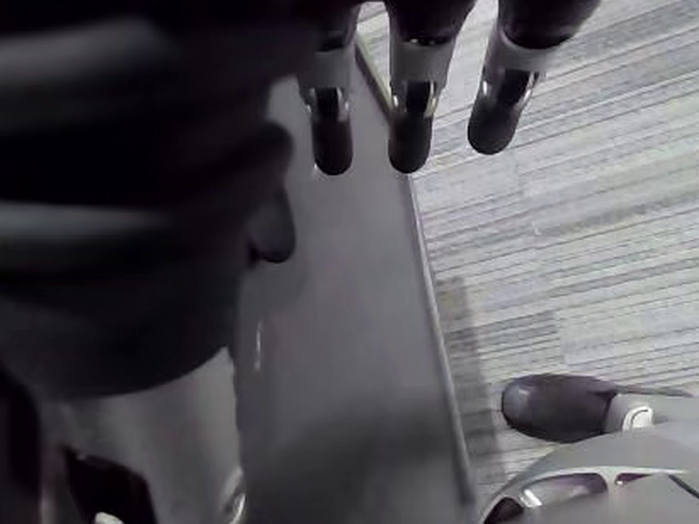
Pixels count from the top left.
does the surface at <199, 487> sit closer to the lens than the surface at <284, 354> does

Yep

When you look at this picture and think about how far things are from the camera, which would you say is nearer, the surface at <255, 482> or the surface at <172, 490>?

It looks like the surface at <172, 490> is nearer.

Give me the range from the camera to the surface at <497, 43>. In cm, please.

About 12.5 cm from the camera.

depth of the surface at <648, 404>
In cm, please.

The depth is 48.9 cm.

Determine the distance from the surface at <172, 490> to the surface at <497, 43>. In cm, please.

11.8 cm

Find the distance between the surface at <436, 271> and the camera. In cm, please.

The depth is 65.9 cm.

